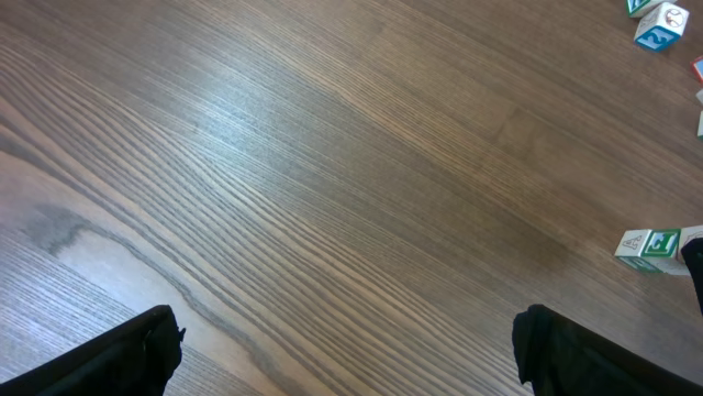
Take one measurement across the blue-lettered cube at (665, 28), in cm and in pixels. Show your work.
Physical size ≈ 4.3 cm
Edges: (642, 19), (681, 35)
Size in pixels = √((681 − 642)² + (35 − 19)²) = 42 px
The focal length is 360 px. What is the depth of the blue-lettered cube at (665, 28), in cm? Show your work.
Distance = focal length × physical size ÷ size in pixels = 360 × 4.3 ÷ 42 = 36.9 cm
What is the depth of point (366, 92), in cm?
36.5
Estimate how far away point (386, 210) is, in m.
0.35
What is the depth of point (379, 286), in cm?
33.4
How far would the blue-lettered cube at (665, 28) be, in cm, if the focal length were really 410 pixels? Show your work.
Distance = focal length × physical size ÷ size in pixels = 410 × 4.3 ÷ 42 = 42.0 cm
